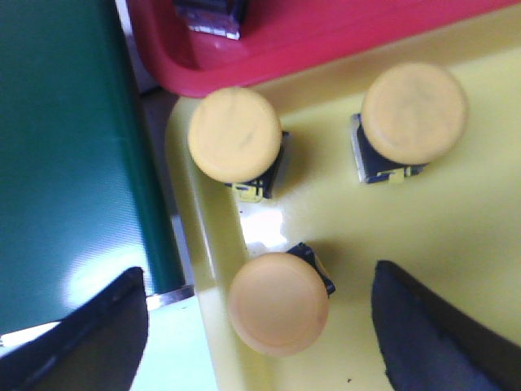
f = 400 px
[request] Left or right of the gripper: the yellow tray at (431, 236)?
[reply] right
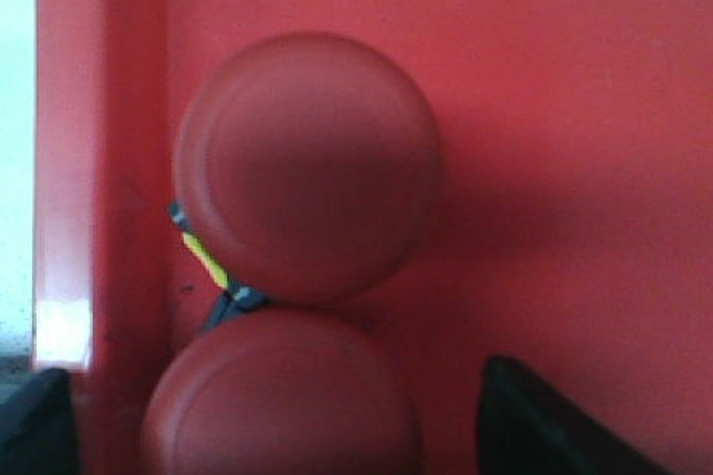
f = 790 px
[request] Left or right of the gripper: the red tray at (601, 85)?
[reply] right
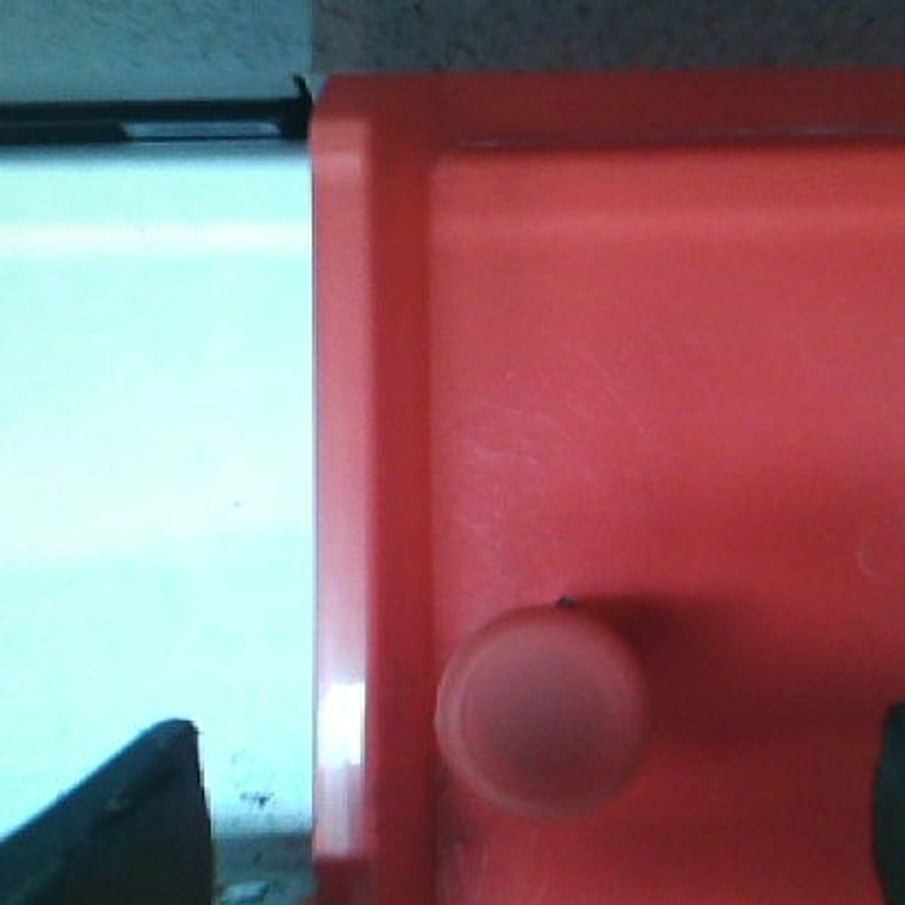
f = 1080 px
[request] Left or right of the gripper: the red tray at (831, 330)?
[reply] right
